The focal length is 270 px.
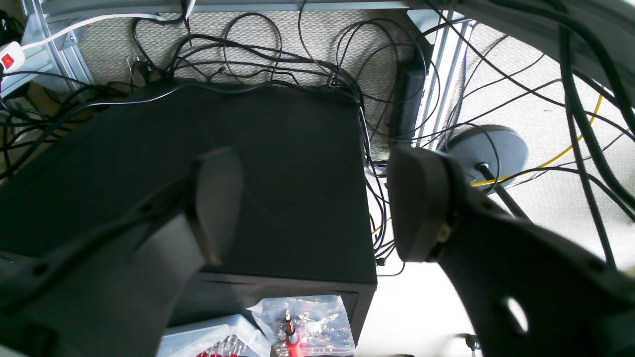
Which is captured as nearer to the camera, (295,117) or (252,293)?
(252,293)

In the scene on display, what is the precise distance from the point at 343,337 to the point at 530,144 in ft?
2.094

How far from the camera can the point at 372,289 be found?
24.1 centimetres

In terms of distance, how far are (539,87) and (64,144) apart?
85.5 centimetres

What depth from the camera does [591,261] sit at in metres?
0.051

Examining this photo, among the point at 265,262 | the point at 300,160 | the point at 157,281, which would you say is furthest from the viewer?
the point at 300,160

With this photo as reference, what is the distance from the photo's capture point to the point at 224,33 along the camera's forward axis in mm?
538

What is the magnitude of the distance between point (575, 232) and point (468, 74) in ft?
2.019

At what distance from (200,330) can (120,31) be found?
617 mm

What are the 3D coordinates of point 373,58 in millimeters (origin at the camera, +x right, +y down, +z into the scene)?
(103, -249, 546)

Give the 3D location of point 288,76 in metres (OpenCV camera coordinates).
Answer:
(-0.074, -0.226, 0.579)

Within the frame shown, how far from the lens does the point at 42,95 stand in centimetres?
59.2

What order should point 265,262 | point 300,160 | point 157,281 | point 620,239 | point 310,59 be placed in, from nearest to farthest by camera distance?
point 157,281
point 265,262
point 300,160
point 310,59
point 620,239

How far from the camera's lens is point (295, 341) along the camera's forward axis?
0.299 meters

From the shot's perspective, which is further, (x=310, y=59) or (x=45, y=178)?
(x=310, y=59)

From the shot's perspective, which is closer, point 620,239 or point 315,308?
point 315,308

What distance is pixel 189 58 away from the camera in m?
0.569

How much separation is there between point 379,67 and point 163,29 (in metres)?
0.445

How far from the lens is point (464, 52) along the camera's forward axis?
1.730ft

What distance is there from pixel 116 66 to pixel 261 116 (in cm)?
39.9

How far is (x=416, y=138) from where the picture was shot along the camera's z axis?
2.047ft

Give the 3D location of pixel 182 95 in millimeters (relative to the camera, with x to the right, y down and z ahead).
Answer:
(-273, -167, 523)

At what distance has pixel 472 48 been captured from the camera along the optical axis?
514mm
